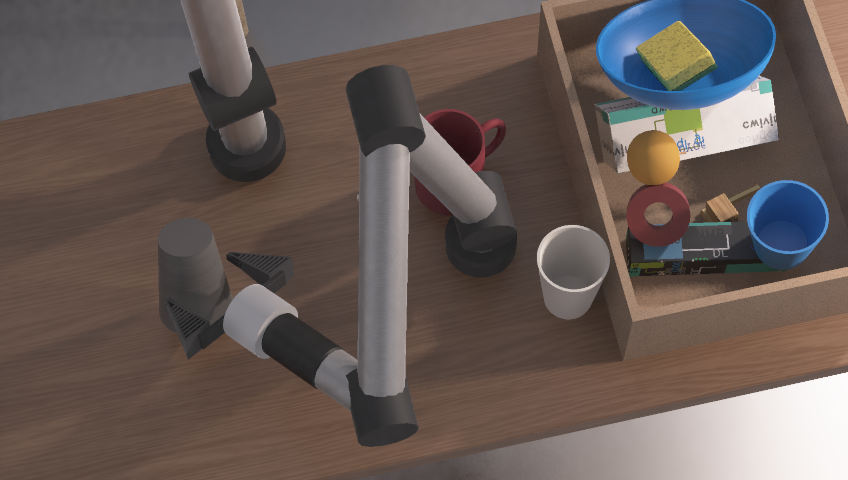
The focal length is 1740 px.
- How much more distant from the viewpoint is pixel (x=512, y=9) than the block near (x=721, y=209)?
A) 0.94 m
B) 1.93 m
- A) 0.94 m
- camera to the cup near (x=571, y=269) distance pls
A) 3.94 m
B) 0.97 m
C) 1.95 m
- C) 1.95 m
- I'd like the distance from the camera to the box near (x=698, y=252).
A) 7.92 m
B) 3.91 m
C) 1.93 m
- C) 1.93 m
- Report the point-to-point distance between the block near (x=721, y=209) and pixel (x=512, y=9).
A) 2.00 m
B) 1.02 m
- B) 1.02 m
- Depth order question: does pixel (x=455, y=104) come after pixel (x=103, y=19) going away from the camera?
A) Yes
B) No
- B) No
- From pixel (x=103, y=19), how far is pixel (x=811, y=103)?
A) 1.35 m
B) 0.68 m
- A) 1.35 m
- Tell me the distance from the camera to pixel (x=203, y=266).
A) 0.88 m
B) 3.83 m
C) 1.84 m
D) 7.96 m
- C) 1.84 m
